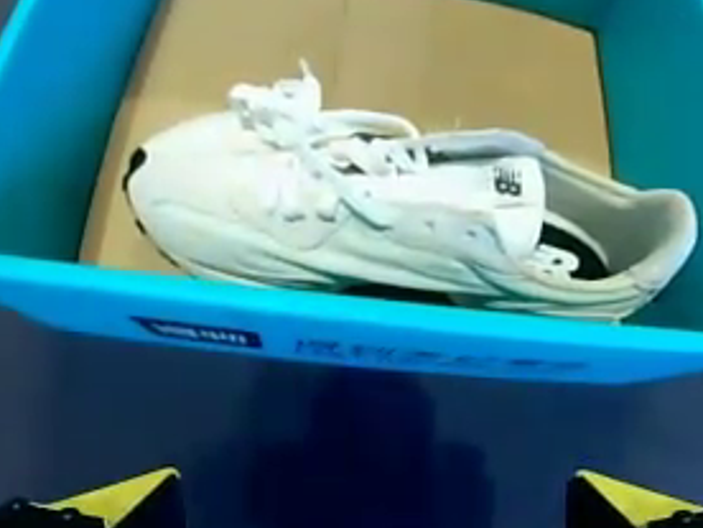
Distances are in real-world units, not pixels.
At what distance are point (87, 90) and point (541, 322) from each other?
27.4cm

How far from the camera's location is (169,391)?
0.953ft

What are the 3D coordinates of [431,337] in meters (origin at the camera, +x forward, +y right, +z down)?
(0.194, 0.029, 0.027)

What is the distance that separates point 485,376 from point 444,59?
22.6cm

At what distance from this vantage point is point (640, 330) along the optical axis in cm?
18.4

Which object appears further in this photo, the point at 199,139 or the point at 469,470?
the point at 469,470

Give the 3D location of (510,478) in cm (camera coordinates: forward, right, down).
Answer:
(29.8, 9.6, 13.0)

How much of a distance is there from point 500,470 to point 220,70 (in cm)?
31.7

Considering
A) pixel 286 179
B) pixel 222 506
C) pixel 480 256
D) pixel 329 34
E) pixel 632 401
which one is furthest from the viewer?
pixel 329 34

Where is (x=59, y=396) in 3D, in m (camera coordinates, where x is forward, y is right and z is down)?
(0.281, -0.175, 0.077)

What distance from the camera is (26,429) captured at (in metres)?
0.272

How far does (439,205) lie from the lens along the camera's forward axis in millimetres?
221

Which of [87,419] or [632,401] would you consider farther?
[632,401]

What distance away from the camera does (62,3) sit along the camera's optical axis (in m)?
0.221

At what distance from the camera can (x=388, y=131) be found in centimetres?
24.6

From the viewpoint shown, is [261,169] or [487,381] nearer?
[261,169]

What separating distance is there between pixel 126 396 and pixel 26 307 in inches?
3.39

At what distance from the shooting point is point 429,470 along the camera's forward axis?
0.294 metres

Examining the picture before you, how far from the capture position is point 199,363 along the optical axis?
29.7 centimetres

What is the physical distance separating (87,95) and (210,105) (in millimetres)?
85

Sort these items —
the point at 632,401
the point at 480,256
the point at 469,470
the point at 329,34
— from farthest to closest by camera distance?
1. the point at 329,34
2. the point at 632,401
3. the point at 469,470
4. the point at 480,256

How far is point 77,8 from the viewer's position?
0.786 ft

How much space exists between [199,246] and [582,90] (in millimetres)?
311
